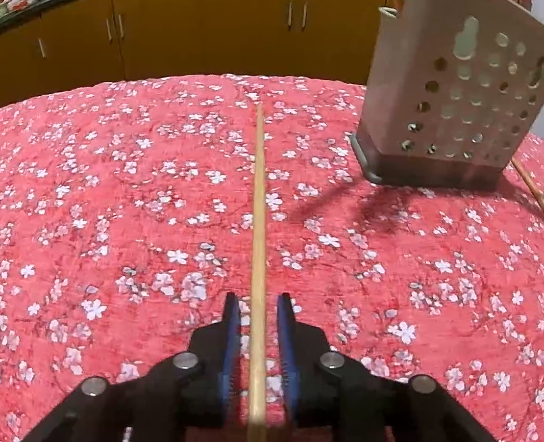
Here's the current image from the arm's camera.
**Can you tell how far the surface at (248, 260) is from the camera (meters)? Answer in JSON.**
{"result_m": 0.149}

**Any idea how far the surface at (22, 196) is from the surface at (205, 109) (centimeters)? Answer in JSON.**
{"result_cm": 16.8}

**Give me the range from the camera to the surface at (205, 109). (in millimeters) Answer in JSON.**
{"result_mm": 243}

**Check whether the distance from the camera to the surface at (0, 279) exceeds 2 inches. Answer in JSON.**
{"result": true}

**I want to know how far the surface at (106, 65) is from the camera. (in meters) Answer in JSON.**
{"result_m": 1.101}

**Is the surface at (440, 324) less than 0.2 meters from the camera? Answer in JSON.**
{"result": true}

